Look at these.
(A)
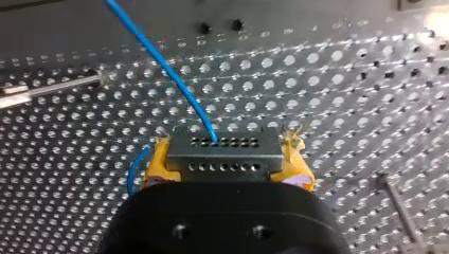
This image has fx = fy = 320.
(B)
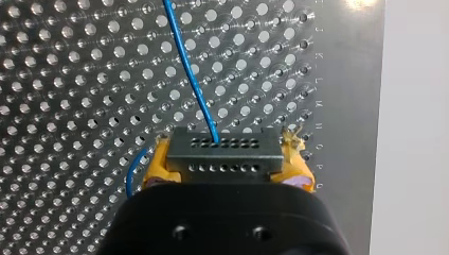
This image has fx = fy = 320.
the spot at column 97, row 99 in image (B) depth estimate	0.29 m
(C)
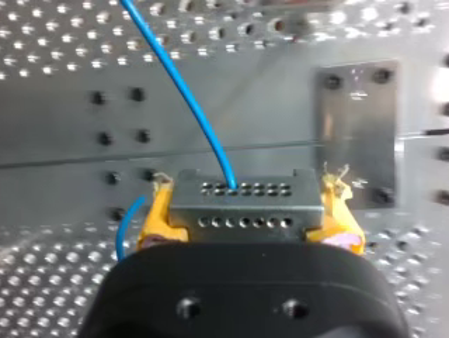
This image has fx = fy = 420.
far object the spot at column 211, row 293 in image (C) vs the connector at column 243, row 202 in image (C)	the connector at column 243, row 202 in image (C)
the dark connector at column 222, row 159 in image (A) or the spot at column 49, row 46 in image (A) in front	the dark connector at column 222, row 159 in image (A)
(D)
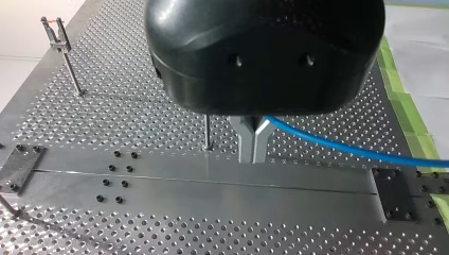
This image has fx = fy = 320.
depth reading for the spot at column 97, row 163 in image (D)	0.56 m
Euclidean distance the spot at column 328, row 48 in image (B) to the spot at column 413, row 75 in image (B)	0.08 m
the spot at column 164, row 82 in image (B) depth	0.28 m
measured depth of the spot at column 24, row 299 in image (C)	0.38 m
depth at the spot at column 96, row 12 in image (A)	0.31 m
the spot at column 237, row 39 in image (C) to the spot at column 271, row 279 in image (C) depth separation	0.21 m
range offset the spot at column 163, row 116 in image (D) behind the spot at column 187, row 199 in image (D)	0.13 m
